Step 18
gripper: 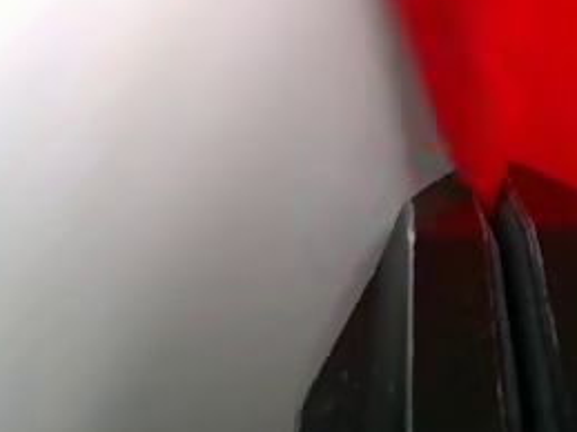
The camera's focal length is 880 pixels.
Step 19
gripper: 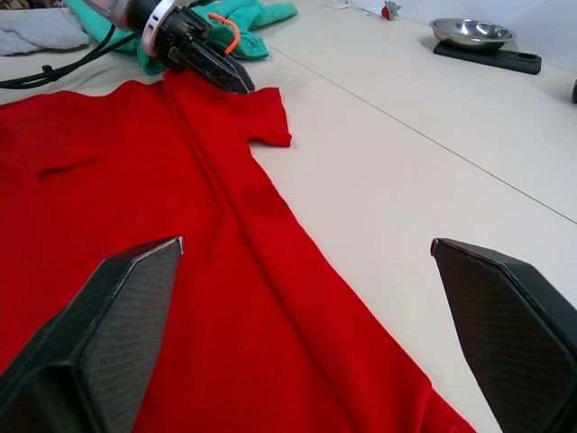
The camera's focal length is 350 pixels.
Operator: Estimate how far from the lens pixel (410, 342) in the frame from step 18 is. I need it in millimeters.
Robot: 65 mm
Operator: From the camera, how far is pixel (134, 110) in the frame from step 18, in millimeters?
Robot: 111 mm
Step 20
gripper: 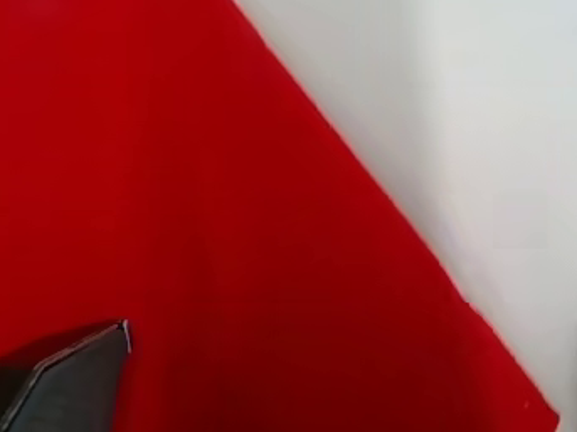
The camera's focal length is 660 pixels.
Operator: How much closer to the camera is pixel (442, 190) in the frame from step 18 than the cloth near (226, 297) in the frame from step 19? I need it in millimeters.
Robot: 111 mm
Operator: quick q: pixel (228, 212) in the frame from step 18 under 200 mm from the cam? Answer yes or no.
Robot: yes
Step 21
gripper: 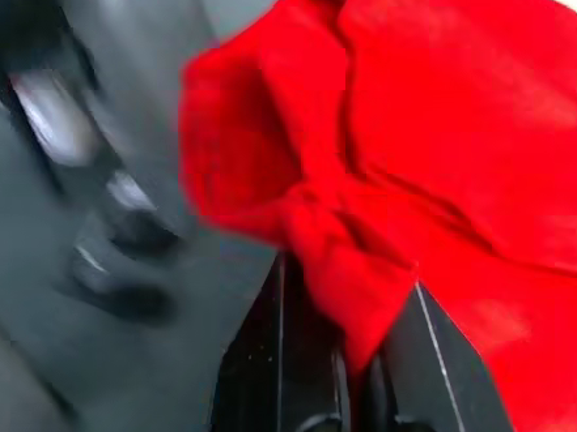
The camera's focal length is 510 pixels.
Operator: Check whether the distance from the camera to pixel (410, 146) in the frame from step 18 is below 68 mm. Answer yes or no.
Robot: no
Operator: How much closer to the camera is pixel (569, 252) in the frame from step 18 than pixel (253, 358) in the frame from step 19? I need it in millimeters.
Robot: 104 mm
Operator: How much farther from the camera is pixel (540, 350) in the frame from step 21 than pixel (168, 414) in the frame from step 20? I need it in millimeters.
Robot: 21 mm
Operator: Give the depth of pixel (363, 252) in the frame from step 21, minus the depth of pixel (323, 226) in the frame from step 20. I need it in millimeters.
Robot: -32 mm
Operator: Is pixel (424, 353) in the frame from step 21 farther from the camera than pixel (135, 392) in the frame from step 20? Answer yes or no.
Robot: no
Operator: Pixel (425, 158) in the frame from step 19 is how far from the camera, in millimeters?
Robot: 324 mm
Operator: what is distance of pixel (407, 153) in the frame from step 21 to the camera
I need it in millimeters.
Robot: 105 mm
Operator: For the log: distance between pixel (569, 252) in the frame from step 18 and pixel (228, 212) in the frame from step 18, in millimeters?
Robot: 45 mm
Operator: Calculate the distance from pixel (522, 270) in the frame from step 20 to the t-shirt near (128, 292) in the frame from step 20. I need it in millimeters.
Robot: 61 mm
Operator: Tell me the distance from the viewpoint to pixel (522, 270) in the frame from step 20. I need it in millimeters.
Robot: 99 mm
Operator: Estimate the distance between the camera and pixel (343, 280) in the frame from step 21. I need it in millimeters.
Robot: 67 mm
